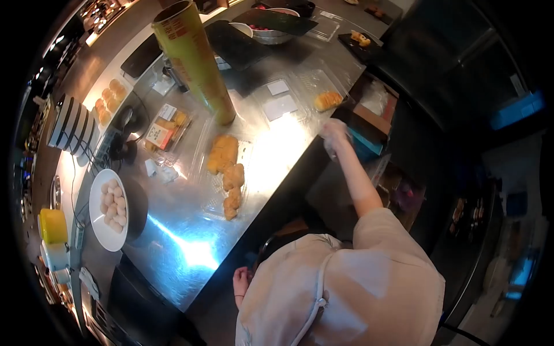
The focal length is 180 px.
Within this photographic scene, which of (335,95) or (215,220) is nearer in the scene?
(215,220)

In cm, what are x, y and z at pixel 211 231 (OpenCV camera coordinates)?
(-24.8, 19.7, 54.7)

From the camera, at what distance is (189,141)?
0.610 meters

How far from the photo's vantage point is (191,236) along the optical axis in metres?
0.545

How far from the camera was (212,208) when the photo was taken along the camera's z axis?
1.822ft

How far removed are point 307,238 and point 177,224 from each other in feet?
1.517

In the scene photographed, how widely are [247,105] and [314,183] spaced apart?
0.971m

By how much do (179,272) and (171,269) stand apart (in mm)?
38

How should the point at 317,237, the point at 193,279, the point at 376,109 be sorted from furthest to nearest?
the point at 376,109, the point at 193,279, the point at 317,237

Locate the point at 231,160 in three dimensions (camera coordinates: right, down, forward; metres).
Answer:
(-0.173, -0.041, 0.562)

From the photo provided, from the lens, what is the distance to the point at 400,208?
1.133m

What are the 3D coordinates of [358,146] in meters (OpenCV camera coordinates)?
(0.605, -0.216, 1.360)

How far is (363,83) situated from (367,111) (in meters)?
0.239

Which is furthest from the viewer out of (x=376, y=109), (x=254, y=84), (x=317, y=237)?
(x=376, y=109)

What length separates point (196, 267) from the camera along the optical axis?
52.5cm

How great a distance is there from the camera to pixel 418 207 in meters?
1.089

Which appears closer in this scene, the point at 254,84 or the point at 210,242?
the point at 210,242

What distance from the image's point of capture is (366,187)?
40.0 centimetres

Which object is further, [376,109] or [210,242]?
[376,109]

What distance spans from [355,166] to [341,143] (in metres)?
0.072

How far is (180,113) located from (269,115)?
0.348 meters

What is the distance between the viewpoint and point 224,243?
21.49 inches

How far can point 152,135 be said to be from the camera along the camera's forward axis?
0.541 m
